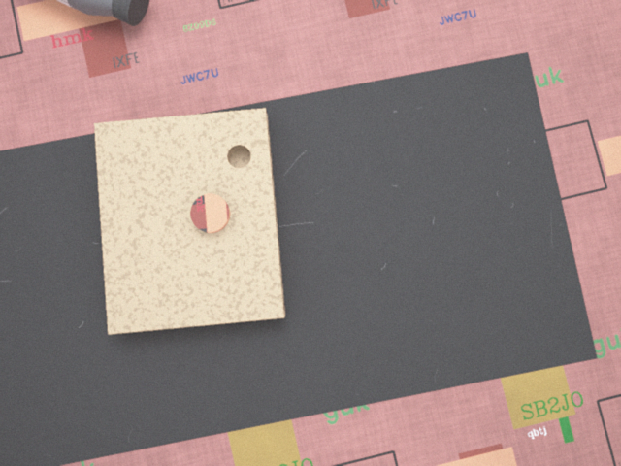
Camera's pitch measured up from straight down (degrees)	4
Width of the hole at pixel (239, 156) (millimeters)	17
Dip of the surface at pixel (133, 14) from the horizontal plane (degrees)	90
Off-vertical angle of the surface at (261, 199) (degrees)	90
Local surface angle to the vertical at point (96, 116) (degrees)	90
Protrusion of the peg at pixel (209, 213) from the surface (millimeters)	7
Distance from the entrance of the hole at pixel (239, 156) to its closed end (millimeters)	15
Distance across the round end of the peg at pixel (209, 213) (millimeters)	27
